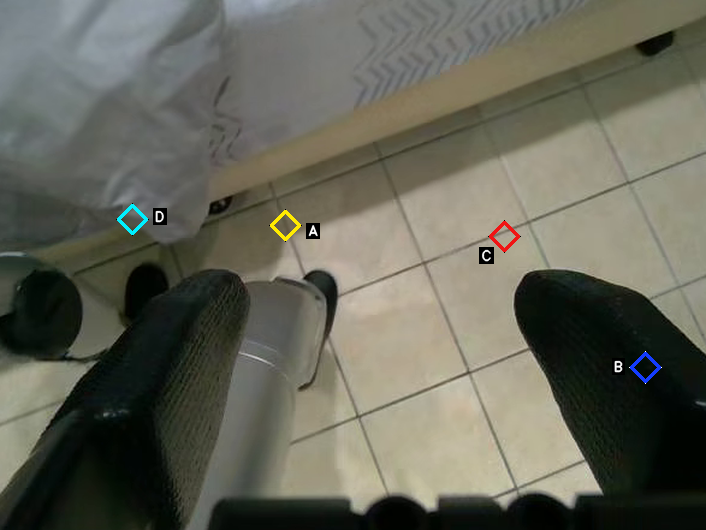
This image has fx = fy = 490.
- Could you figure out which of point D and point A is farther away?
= point A
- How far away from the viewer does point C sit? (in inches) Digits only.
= 30.1
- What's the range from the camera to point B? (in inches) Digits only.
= 2.6
